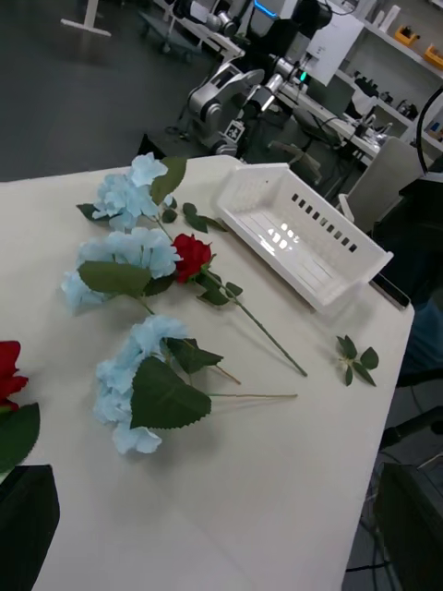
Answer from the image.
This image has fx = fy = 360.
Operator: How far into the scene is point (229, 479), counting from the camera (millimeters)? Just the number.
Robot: 425
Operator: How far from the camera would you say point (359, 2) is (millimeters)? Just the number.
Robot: 4458
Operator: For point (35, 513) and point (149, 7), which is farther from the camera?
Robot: point (149, 7)
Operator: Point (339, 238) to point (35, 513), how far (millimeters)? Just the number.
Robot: 907
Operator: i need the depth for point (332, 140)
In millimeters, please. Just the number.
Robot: 3514
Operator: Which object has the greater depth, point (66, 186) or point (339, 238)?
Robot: point (339, 238)
